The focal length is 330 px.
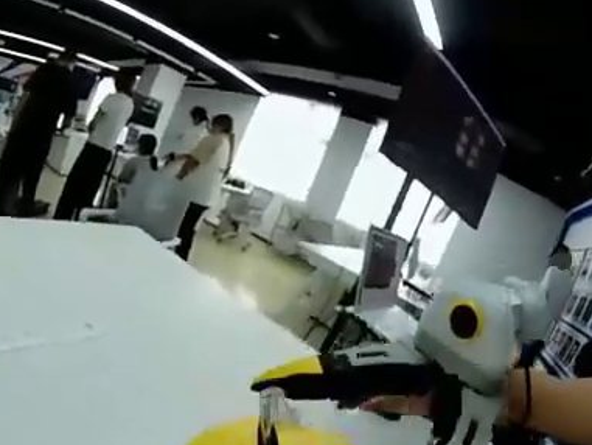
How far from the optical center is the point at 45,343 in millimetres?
387

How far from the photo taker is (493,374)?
0.17 m

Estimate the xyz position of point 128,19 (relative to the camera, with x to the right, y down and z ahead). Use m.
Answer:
(-2.453, -3.270, 3.919)

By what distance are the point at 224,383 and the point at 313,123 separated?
5294 millimetres

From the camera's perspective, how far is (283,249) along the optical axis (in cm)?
503.4

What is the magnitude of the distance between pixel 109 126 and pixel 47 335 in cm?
239.3

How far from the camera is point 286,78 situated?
524.7cm

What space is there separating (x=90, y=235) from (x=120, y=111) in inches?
73.93

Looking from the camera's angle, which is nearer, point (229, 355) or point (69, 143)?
point (229, 355)

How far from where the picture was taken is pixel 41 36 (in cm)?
387.1

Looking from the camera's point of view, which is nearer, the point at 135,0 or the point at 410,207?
the point at 135,0

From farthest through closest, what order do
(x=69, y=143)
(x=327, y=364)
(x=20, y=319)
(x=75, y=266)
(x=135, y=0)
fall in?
(x=69, y=143)
(x=135, y=0)
(x=75, y=266)
(x=20, y=319)
(x=327, y=364)

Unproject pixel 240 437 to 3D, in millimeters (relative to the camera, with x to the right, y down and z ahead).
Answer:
(-15, 60, 78)

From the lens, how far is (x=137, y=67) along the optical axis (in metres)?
5.78

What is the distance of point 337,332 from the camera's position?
1.04m

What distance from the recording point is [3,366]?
290 millimetres

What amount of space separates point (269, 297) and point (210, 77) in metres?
4.76

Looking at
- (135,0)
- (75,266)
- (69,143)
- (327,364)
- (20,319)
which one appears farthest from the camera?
(69,143)

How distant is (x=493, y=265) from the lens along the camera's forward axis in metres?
3.97

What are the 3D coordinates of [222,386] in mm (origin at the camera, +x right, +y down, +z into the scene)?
(-124, 282, 509)

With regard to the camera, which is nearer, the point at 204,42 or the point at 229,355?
the point at 229,355

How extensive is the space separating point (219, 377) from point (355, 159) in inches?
190.49

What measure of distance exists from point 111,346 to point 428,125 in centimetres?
87.6
